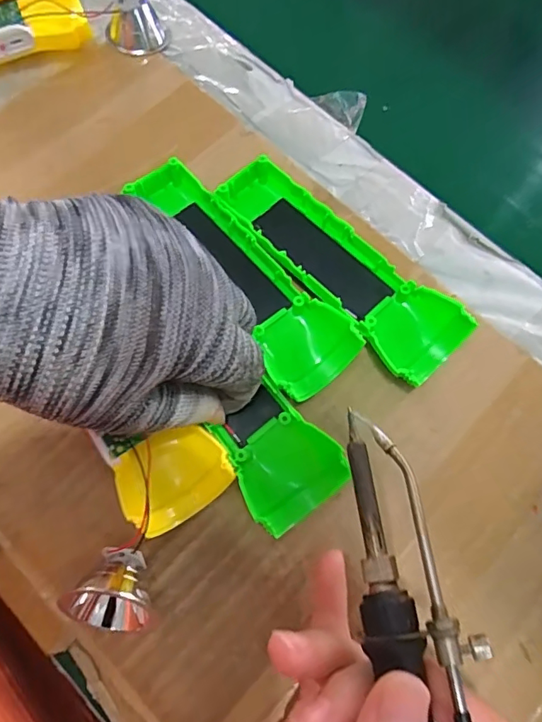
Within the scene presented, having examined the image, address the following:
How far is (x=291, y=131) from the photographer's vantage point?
334mm

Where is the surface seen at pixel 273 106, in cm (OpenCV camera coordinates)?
(0.2, -17.4, 34.0)

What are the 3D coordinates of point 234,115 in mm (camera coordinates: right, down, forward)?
(-25, -165, 334)

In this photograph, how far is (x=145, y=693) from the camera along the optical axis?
9.00 inches

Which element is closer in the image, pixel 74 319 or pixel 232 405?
pixel 74 319

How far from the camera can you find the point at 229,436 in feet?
0.840

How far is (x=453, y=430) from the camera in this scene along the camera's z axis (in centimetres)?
27.2

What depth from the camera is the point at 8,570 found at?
0.244m

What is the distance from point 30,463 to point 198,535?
95 millimetres

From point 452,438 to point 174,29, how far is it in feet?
1.115

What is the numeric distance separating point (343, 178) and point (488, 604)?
10.26 inches

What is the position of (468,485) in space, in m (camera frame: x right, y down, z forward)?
(0.104, 0.066, 0.262)

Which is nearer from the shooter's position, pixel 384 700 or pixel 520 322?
pixel 384 700

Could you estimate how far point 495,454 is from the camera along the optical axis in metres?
0.268

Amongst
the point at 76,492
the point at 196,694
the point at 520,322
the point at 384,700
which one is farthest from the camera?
the point at 520,322

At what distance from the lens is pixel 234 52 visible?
0.352 m

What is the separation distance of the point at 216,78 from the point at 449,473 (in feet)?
0.981

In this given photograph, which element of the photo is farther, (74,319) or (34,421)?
(34,421)

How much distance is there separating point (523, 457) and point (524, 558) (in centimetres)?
5.1

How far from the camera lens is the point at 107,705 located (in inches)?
9.00

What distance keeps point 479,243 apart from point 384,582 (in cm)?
22.5

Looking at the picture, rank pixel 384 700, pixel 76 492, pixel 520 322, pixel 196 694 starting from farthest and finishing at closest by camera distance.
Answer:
pixel 520 322 → pixel 76 492 → pixel 196 694 → pixel 384 700

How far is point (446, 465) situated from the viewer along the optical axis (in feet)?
0.870
